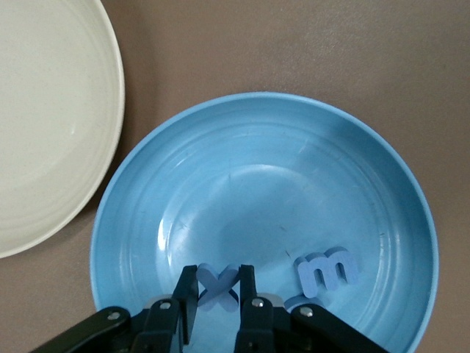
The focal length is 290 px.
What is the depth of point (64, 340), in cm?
9.5
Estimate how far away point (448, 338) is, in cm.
18.8
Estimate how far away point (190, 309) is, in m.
0.134
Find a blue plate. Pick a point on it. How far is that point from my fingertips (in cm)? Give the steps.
Where the fingertips would meet: pixel (217, 281), depth ≈ 16.4 cm
Blue plate: pixel (261, 180), depth ≈ 17.9 cm
Forward = object depth − fingertip depth = 17.9 − 16.4 = 1.5 cm
Right of the fingertips ≈ 2.7 cm
Down from the fingertips ≈ -5.8 cm
Straight-line distance = √(forward² + right² + down²) = √(1.5² + 2.7² + (-5.8)²) = 6.6 cm
